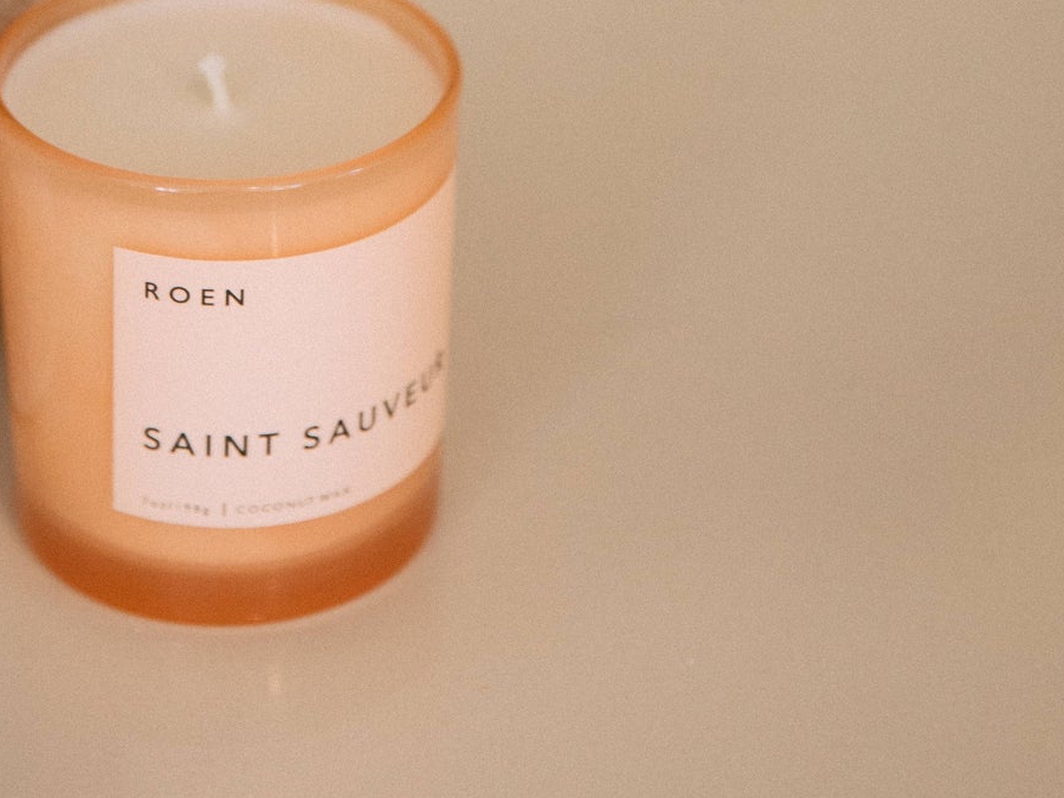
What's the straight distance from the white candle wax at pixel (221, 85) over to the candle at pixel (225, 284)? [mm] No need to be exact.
~44 mm

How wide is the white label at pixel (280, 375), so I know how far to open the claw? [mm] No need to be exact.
~60 mm

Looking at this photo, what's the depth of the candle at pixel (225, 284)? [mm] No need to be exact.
~521 mm

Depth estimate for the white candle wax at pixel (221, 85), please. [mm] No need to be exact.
~552 mm

